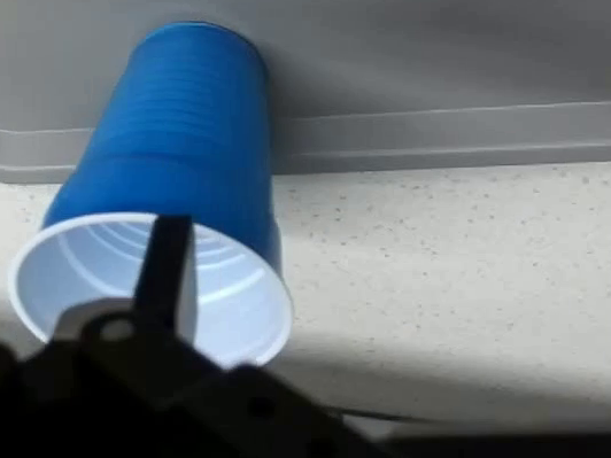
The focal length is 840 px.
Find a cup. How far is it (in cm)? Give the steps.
Position in the image: (177, 156)
Edges: (47, 212), (270, 187)
Size in pixels = √((270 - 47)² + (212 - 187)²) = 224 px
Physical size ≈ 7.3 cm
Depth = focal length · physical size / size in pixels = 840 · 7.3 / 224 = 27.4 cm
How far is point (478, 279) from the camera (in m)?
0.442
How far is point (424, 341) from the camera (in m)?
0.484
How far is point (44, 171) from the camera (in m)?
0.386
